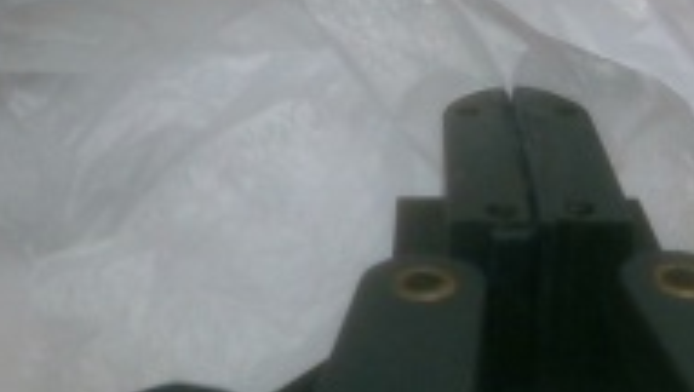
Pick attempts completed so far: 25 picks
### Estimate depth: the bag at <121, 117>. Use centimeters. Round it.
30

### What is the direct line distance between the bag at <121, 117> and point <67, 350>, in centimeters? Round it.
9

### Point <67, 350> — depth, in centimeters? Round it.
25

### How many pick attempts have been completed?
So far, 25 picks have been completed.

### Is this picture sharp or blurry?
Blurry and a bit dim

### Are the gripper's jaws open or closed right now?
Closed, or very nearly

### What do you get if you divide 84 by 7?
84 divided by 7 is 12.

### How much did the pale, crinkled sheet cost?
I can't tell its price from a photo.

### farther from camera: point <532, 205> or point <1, 375>?
point <1, 375>

